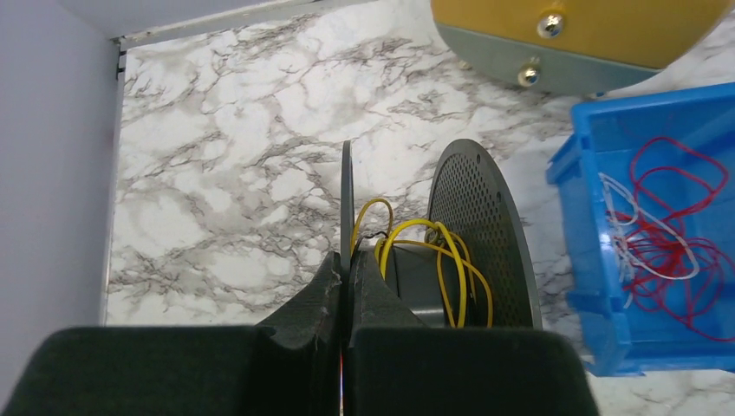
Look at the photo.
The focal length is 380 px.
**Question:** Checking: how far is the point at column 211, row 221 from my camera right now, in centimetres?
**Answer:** 49.5 centimetres

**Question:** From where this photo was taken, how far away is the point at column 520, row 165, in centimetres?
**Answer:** 43.6 centimetres

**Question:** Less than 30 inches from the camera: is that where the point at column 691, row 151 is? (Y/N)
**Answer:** Y

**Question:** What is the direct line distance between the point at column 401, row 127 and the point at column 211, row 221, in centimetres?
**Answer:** 27.6 centimetres

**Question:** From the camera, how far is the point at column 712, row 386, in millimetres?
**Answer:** 363 millimetres

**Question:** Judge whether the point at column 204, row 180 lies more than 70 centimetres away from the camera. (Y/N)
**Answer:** N

